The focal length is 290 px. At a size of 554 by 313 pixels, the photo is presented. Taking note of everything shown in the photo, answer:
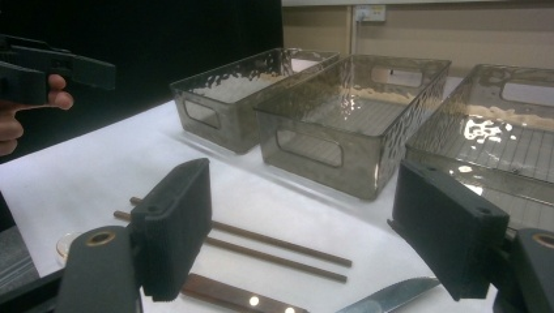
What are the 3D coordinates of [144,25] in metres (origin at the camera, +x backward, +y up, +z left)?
(-0.840, 0.391, 0.394)

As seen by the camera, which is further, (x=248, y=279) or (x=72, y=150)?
(x=72, y=150)

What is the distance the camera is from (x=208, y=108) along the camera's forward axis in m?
0.39

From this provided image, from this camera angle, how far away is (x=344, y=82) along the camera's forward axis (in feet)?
1.62

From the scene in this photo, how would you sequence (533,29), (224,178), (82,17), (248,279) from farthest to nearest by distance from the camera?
(533,29) > (82,17) > (224,178) > (248,279)

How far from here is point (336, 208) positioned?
0.29 meters

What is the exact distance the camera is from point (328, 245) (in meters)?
0.25

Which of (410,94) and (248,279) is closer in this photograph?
(248,279)

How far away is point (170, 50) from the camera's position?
934mm

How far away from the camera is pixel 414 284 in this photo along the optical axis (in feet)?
0.66

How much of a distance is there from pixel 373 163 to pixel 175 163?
0.858 feet

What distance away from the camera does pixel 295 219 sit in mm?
279

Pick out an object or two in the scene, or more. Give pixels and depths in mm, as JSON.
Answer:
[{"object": "chopsticks", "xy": [267, 239], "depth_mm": 260}]

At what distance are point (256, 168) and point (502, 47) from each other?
1195mm

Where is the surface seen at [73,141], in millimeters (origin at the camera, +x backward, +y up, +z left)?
(-484, 26, 348)

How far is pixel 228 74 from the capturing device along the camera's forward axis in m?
0.51

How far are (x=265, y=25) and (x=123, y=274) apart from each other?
132.1cm

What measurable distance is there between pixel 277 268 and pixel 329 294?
47 millimetres
